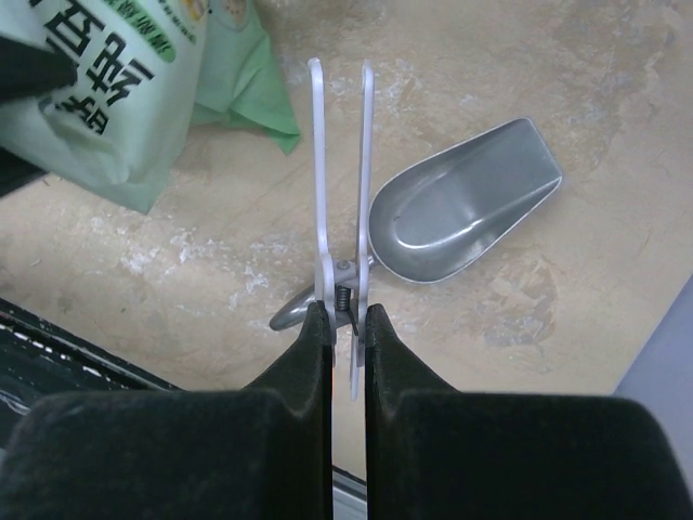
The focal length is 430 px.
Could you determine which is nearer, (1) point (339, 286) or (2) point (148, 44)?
(1) point (339, 286)

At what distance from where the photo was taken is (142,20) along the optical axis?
0.640 ft

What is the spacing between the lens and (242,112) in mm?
299

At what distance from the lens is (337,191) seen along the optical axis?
13.16 inches

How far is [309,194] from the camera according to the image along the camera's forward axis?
0.336 m

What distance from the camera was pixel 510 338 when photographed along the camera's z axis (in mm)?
346

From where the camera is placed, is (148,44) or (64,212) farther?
(64,212)

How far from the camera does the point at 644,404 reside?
0.335 m

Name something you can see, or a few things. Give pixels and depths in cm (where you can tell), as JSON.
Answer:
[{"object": "white clip", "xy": [321, 184]}, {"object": "metal scoop", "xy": [466, 206], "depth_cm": 32.5}]

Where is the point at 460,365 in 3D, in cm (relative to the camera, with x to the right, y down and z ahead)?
(8.9, 8.3, 35.3)

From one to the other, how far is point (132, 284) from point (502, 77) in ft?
1.115

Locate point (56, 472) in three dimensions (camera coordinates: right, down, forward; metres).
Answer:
(-0.022, 0.015, 0.031)

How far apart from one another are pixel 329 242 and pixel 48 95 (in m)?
0.209

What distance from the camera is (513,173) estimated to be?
0.980 ft

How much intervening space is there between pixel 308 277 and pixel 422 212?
0.106 metres

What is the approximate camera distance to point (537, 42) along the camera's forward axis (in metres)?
0.305

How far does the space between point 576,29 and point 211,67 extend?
25.6 centimetres
